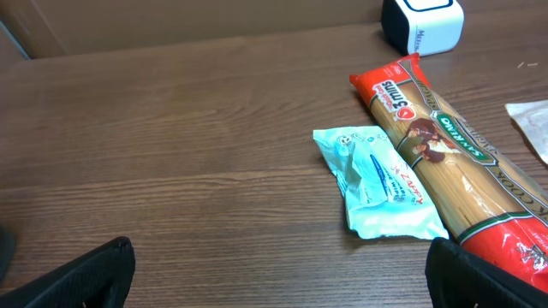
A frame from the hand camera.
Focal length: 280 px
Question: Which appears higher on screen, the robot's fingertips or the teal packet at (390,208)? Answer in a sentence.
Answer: The teal packet at (390,208) is higher in the picture.

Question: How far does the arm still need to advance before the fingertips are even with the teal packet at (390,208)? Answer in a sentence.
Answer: Measured along the approach axis, the fingertips are short of the teal packet by 12.0 centimetres.

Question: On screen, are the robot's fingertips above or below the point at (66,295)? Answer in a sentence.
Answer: The robot's fingertips appear above the point at (66,295) in the image.

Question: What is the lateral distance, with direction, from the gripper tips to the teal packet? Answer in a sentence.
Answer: The sideways correction needed to align the end effector with the teal packet is 9.8 centimetres to the right.

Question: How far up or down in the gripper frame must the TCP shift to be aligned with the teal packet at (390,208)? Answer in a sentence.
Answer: The up/down offset of the teal packet at (390,208) from the tool axis, in the gripper frame, is 7.1 centimetres down.

